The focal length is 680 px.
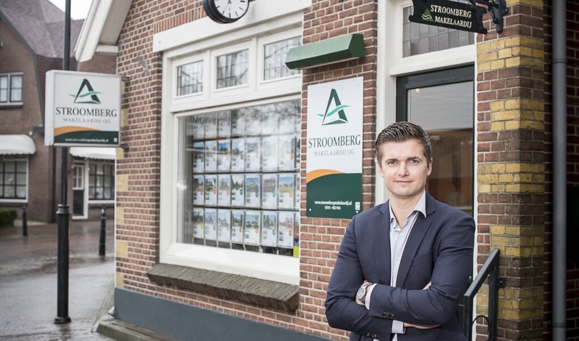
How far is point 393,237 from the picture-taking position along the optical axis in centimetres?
271

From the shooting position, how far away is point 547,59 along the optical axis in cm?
487

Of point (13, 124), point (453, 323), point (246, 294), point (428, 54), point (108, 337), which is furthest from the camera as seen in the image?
point (13, 124)

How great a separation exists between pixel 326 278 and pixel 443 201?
1299 mm

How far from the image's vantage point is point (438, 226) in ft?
8.63

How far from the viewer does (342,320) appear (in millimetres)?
2732

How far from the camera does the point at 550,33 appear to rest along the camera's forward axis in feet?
16.1

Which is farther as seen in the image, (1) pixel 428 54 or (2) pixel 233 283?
(2) pixel 233 283

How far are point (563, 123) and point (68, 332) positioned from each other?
6.71 m

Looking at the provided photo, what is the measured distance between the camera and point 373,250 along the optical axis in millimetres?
2709

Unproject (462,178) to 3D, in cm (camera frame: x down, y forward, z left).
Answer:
(7, 546, -138)

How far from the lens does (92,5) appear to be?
909 cm

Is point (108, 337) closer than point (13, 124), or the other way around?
point (108, 337)

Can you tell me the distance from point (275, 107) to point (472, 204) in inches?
113

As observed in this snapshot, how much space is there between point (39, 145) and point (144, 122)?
21.4 metres

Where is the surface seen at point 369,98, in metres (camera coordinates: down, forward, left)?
(-0.62, 5.86, -0.69)

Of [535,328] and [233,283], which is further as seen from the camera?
[233,283]

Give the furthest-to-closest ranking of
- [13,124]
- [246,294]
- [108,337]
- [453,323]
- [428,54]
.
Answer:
[13,124]
[108,337]
[246,294]
[428,54]
[453,323]

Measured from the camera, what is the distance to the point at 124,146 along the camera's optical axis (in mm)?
9141

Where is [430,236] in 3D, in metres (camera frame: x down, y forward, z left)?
(0.25, 2.62, -0.54)

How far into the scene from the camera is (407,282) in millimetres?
2633

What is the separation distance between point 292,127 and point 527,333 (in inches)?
131

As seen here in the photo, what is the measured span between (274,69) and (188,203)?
92.6 inches
